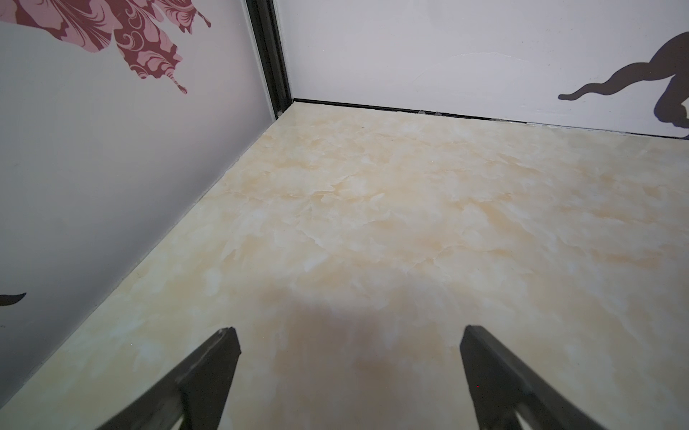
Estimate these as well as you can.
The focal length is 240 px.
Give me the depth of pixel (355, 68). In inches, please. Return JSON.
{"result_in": 16.1}
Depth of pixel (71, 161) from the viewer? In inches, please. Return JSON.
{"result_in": 8.4}
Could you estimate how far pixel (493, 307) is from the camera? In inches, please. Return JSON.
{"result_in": 7.1}
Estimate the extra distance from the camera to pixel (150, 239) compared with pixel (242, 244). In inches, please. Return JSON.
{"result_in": 2.5}
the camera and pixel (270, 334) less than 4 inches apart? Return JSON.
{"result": false}
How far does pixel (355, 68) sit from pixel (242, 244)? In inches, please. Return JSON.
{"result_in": 13.1}
